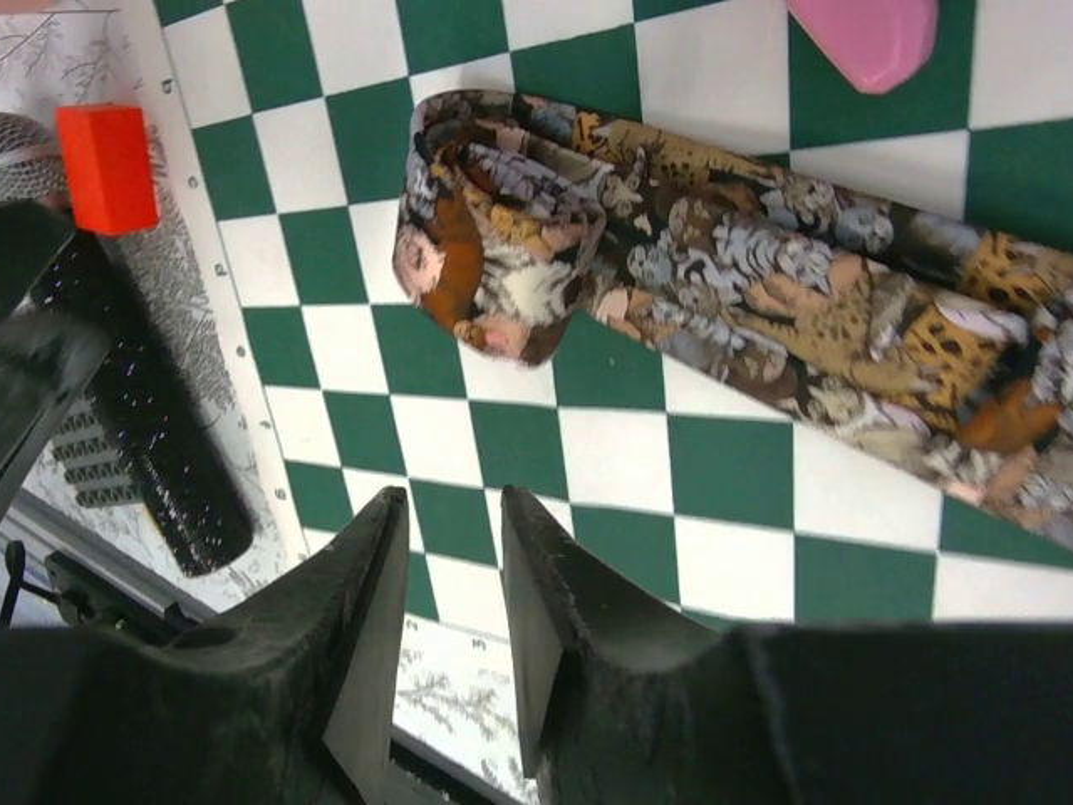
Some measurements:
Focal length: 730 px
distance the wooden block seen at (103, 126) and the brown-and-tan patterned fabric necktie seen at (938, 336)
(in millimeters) 301 millimeters
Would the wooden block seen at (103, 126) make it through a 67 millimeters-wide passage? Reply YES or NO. YES
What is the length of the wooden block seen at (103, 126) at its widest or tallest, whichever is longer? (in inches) 2.1 inches
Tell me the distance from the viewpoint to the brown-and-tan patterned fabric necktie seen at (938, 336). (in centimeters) 16.5 centimeters
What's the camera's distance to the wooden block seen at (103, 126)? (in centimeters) 29.2 centimeters
